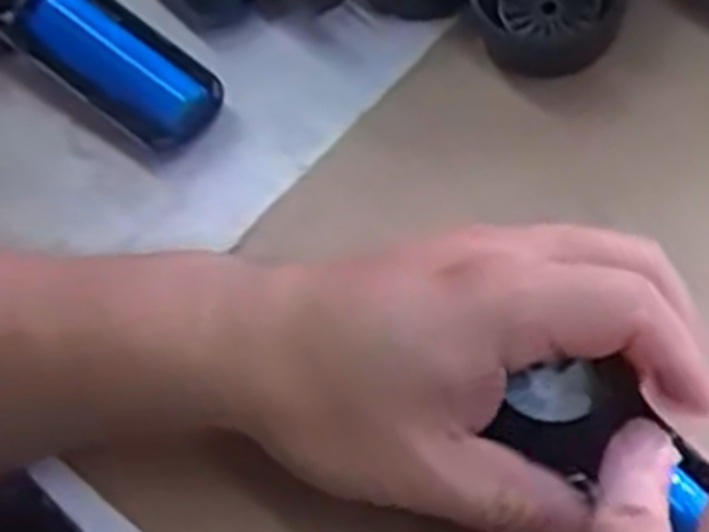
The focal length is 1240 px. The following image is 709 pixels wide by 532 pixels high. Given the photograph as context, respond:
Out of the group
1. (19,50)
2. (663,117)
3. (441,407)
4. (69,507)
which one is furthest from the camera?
(19,50)

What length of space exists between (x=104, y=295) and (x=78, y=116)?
0.14 metres

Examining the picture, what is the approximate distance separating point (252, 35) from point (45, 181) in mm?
106

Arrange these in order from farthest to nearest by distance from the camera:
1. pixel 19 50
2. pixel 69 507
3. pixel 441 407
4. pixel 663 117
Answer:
pixel 19 50, pixel 663 117, pixel 69 507, pixel 441 407

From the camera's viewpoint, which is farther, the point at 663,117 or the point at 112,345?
the point at 663,117

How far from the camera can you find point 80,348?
0.38m

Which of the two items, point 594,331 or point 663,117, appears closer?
point 594,331

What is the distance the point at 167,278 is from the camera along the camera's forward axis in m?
0.39

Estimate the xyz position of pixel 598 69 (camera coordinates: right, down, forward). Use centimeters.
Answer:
(9.6, -7.7, 48.8)

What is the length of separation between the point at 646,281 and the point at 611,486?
0.199 feet

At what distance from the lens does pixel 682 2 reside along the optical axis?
0.48 m

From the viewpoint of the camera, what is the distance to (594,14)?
47.1 cm

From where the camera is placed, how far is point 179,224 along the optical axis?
488mm

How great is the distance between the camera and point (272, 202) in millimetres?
488

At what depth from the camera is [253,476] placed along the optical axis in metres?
0.42

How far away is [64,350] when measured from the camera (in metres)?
0.38

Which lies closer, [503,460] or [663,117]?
[503,460]

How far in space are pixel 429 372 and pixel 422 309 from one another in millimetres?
18

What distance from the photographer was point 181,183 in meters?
0.50

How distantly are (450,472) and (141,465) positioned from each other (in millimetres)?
125

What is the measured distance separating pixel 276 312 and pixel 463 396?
6.0 cm

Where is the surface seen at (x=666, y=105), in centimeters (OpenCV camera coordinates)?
(11.9, -6.1, 47.4)

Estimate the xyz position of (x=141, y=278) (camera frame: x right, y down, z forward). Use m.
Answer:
(-0.067, 0.004, 0.398)
